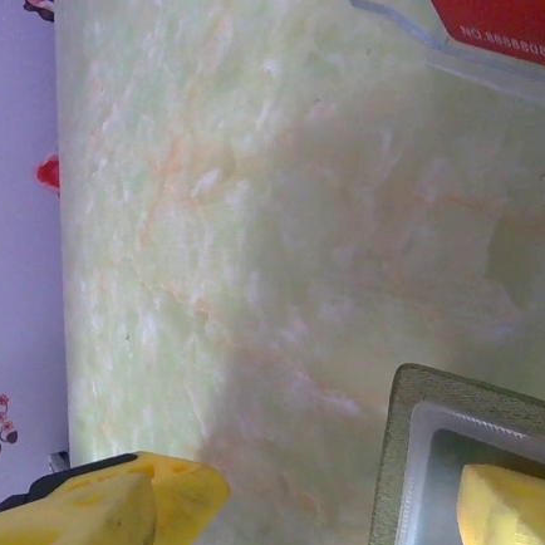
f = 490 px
[request] Up or down in my own frame, to aim at the number at column 531, row 45?
[reply] up
[request] find the forward offset of the number at column 531, row 45 from the fingertips along the tool axis
Measure in m. Digits only.
[reply] 0.040
[request] Is the number at column 531, row 45 leftward or rightward of the gripper?
[reply] right
